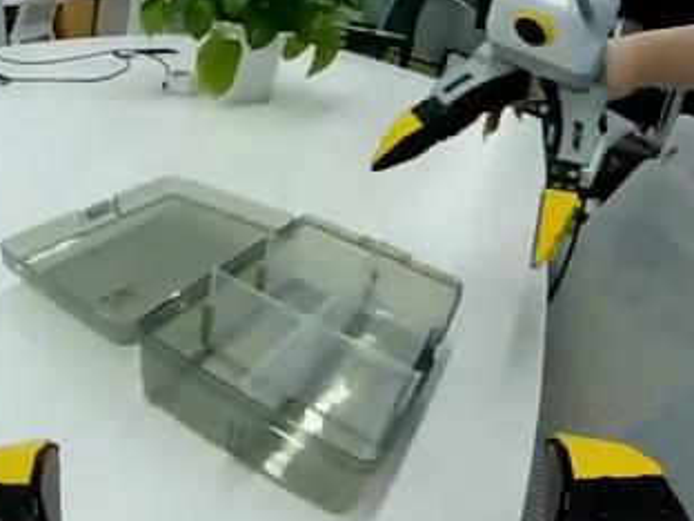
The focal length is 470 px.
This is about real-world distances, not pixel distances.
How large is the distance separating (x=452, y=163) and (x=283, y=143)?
0.897 feet

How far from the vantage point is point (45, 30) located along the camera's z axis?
2.218 m

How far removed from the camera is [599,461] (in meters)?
0.091

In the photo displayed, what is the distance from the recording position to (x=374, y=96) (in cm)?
104.1

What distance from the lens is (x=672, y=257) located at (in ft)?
1.002

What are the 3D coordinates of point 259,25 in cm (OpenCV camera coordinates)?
(-12.4, -34.6, 62.2)

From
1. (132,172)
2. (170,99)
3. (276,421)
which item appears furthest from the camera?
(170,99)

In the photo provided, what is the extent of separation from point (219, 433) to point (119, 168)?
316 millimetres

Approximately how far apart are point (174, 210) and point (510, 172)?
24.18 inches

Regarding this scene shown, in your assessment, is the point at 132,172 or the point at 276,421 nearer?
the point at 276,421

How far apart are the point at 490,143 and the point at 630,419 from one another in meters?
0.768

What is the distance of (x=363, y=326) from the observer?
30.0cm

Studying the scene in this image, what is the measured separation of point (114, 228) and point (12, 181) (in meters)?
0.157

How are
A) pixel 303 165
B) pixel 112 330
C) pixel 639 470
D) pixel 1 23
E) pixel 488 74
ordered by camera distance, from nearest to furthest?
pixel 639 470 < pixel 112 330 < pixel 488 74 < pixel 303 165 < pixel 1 23

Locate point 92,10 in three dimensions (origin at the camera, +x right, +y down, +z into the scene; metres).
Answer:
(-2.170, -2.179, 3.207)

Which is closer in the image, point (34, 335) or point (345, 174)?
point (34, 335)

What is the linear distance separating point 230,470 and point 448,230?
0.347 meters

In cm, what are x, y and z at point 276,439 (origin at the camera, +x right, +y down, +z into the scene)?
(-2.5, 6.8, 16.8)

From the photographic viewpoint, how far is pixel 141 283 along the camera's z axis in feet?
0.771

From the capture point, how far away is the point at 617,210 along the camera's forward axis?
42.0 centimetres

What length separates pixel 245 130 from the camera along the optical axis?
59.3 cm

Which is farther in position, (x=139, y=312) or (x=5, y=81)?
(x=5, y=81)

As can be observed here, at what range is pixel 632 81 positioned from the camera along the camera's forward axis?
28.2 cm
